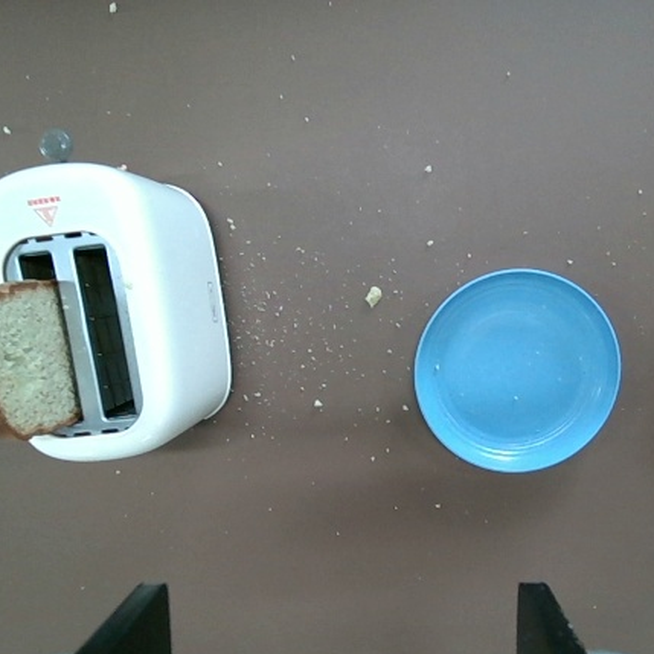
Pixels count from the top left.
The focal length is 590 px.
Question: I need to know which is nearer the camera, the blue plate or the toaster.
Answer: the toaster

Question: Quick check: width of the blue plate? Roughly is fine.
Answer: 194 mm

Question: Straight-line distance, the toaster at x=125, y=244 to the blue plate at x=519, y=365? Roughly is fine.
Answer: 365 mm

